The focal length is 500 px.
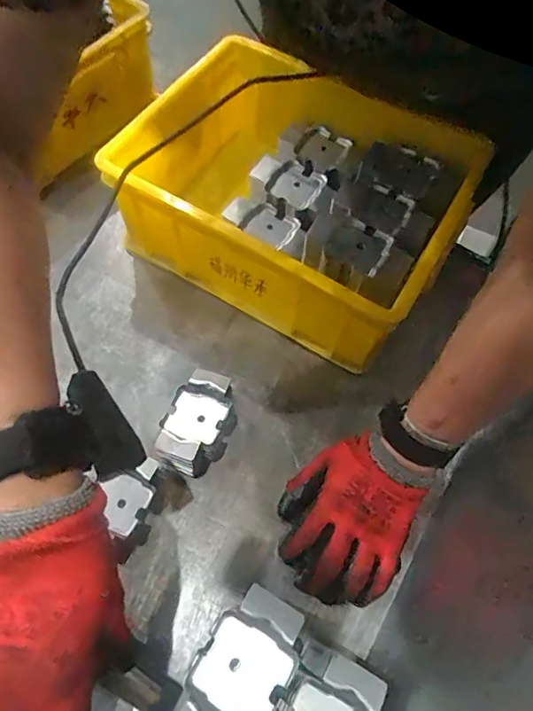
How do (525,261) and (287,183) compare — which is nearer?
(525,261)

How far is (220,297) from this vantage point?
0.561 m

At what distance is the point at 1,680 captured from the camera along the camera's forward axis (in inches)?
9.37

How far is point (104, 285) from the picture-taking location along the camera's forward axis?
0.558 m

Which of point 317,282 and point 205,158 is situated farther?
point 205,158

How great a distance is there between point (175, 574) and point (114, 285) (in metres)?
0.309

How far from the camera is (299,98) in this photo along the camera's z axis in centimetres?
61.7

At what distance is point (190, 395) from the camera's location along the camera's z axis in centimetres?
47.0

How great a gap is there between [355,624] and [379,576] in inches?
1.97

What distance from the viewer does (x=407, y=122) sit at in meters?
0.564

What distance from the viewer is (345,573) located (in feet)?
1.340

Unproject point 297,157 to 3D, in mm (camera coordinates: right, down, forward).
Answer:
(37, -232, 583)

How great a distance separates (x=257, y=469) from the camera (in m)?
0.487

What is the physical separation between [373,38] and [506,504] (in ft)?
1.627

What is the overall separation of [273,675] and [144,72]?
0.698m

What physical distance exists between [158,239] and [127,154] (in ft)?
0.292

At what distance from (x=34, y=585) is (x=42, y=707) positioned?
5.8 cm

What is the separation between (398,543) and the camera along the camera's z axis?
43.2 cm

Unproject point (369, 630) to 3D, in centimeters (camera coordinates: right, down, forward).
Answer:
(8.8, 23.4, 42.4)

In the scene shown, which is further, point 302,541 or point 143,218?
point 143,218

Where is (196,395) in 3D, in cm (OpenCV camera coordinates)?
(-6.6, 3.8, 47.0)

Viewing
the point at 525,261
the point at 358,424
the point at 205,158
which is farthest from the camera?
the point at 205,158

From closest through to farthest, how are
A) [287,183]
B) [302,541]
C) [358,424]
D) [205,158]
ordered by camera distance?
[302,541], [358,424], [287,183], [205,158]
